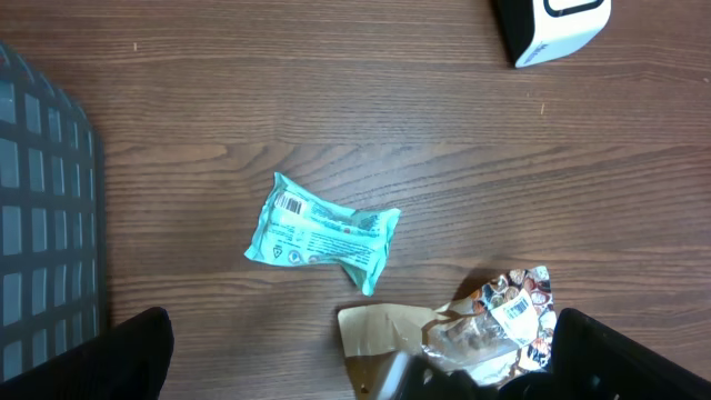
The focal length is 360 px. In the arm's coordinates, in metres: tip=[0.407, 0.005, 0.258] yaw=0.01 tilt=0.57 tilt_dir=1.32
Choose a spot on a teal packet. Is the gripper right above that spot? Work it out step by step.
Teal packet: at (312, 231)
Spot straight below the gripper: (314, 263)
Error right in the picture ≈ -0.003 m
Error up in the picture ≈ 0.028 m
Picture right, in the arm's axes = (cos(yaw), sin(yaw)) = (cos(0.01), sin(0.01)) = (1.000, 0.010)
Picture up, in the arm's axes = (-sin(yaw), cos(yaw)) = (-0.010, 1.000)
Move = error right · picture right + error up · picture up = -0.003 · (1.000, 0.010) + 0.028 · (-0.010, 1.000) = (-0.003, 0.028) m
Goal = tip + move = (0.407, 0.005) + (-0.003, 0.028) = (0.404, 0.033) m
Distance to move = √((-0.003)² + 0.028²) = 0.028 m
Lined up (within 0.02 m)? 0.028 ≥ 0.02, so no
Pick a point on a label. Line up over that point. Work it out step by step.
Label: at (514, 315)
Spot straight below the gripper: (314, 263)
Error right in the picture ≈ 0.174 m
Error up in the picture ≈ -0.044 m
Picture right, in the arm's axes = (cos(yaw), sin(yaw)) = (cos(0.01), sin(0.01)) = (1.000, 0.010)
Picture up, in the arm's axes = (-sin(yaw), cos(yaw)) = (-0.010, 1.000)
Move = error right · picture right + error up · picture up = 0.174 · (1.000, 0.010) + (-0.044) · (-0.010, 1.000) = (0.174, -0.042) m
Goal = tip + move = (0.407, 0.005) + (0.174, -0.042) = (0.581, -0.037) m
Distance to move = √(0.174² + (-0.042)²) = 0.179 m
Lined up before moving (within 0.02 m)? 0.179 ≥ 0.02, so no
